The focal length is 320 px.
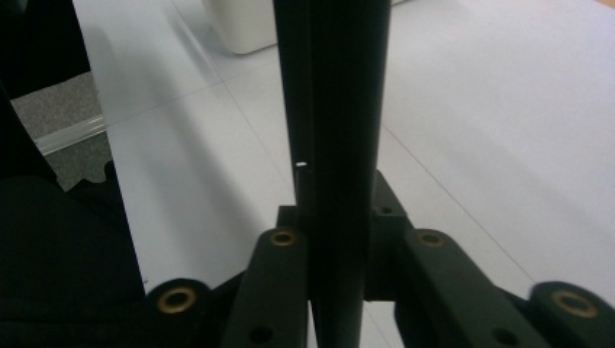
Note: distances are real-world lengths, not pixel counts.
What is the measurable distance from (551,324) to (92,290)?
24.1 cm

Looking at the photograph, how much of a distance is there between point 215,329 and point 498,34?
0.373 metres

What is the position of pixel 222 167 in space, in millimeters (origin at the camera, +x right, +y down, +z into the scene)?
(-63, -5, 238)

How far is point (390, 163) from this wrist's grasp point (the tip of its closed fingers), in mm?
132

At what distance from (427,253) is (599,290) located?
0.596ft

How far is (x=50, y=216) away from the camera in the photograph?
23.4 cm

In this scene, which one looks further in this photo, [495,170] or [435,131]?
[435,131]

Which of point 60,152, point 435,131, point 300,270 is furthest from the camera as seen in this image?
point 60,152

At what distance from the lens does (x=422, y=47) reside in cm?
30.9

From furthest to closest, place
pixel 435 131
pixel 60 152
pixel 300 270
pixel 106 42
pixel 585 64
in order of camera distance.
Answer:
pixel 60 152 → pixel 106 42 → pixel 585 64 → pixel 435 131 → pixel 300 270

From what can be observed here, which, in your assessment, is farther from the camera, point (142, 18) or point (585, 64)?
point (142, 18)

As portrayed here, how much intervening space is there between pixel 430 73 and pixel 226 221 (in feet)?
0.723

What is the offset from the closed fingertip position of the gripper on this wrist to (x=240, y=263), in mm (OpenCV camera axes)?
(-50, 49, 84)

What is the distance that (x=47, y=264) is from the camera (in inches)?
8.14

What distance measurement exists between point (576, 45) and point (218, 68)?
344 mm

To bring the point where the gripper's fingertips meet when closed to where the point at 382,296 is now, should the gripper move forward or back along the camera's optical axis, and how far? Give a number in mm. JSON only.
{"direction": "back", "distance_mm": 32}

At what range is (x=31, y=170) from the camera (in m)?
0.388

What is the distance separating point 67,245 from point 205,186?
0.343ft

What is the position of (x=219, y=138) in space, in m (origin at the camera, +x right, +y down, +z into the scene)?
(-0.070, -0.028, 0.254)

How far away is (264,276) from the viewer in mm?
62

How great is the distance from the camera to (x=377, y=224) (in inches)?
3.17

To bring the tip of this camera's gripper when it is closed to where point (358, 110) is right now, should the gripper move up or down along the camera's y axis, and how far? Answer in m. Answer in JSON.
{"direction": "up", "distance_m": 0.018}

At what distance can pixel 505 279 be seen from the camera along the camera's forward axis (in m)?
0.182

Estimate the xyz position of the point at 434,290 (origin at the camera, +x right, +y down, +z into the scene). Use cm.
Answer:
(2.4, 2.2, 5.8)

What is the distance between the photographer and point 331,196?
67 mm

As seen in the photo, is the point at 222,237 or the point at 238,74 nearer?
the point at 222,237

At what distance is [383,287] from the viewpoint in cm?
8.0
